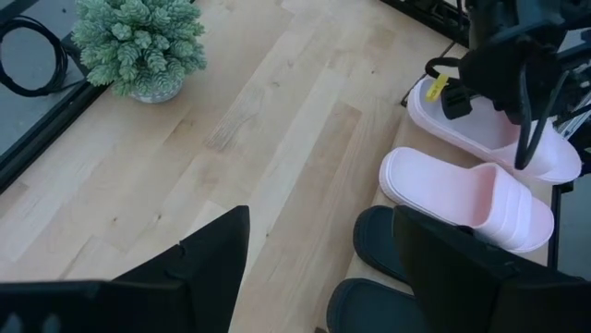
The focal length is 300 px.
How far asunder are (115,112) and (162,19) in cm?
15.7

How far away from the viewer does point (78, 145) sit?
385mm

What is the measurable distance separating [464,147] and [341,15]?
1.163 ft

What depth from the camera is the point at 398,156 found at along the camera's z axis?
1.297ft

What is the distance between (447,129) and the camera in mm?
409

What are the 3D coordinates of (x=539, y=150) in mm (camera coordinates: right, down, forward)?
(322, -26, 393)

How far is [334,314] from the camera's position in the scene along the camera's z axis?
319 millimetres

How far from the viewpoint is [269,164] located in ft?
1.438

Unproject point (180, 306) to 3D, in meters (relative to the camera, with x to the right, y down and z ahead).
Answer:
(-0.022, 0.026, 0.056)

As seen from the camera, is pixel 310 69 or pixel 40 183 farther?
pixel 310 69

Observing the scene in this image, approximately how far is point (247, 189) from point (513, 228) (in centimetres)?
35.1

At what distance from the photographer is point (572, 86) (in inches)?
11.34

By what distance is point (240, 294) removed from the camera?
1.203 feet

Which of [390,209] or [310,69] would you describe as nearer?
[390,209]

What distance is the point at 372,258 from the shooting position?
0.343 meters

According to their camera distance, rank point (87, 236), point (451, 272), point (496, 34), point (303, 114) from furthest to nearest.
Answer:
point (303, 114) > point (87, 236) > point (496, 34) > point (451, 272)

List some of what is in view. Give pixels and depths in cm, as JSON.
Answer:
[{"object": "plant", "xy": [140, 44], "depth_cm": 32.3}]

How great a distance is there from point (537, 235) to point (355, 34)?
44.6 cm
